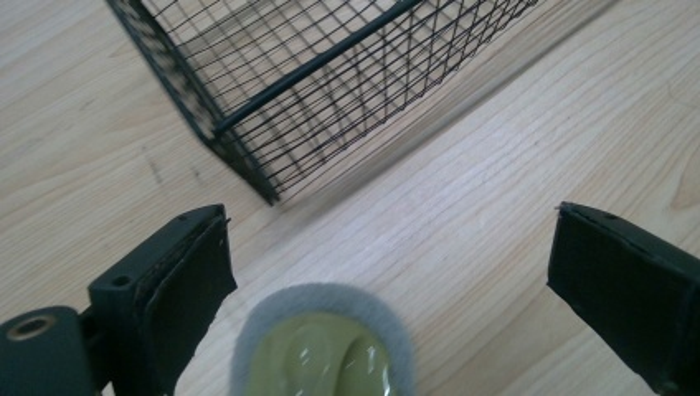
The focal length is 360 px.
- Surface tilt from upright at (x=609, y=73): 90°
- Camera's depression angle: 70°
